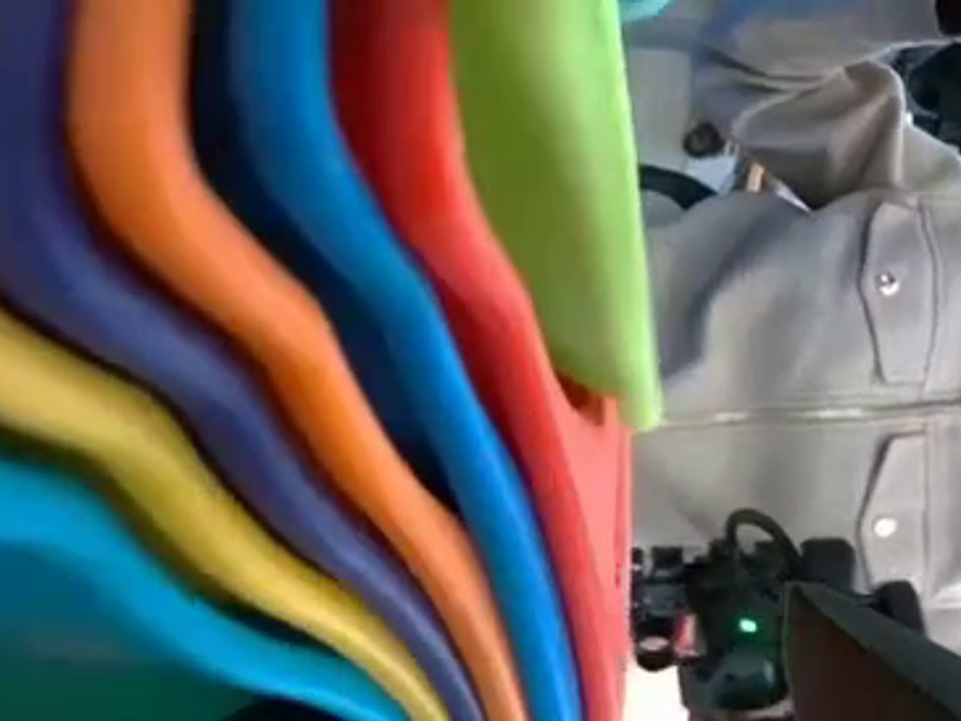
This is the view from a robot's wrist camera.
Say whether I should move up or down, in my camera's view, to point at the stacked coloured layers at pixel 348,511.

Up.

How far does the stacked coloured layers at pixel 348,511 sit to either side of the jaws? [cm] Round it.

Left: 3 cm.

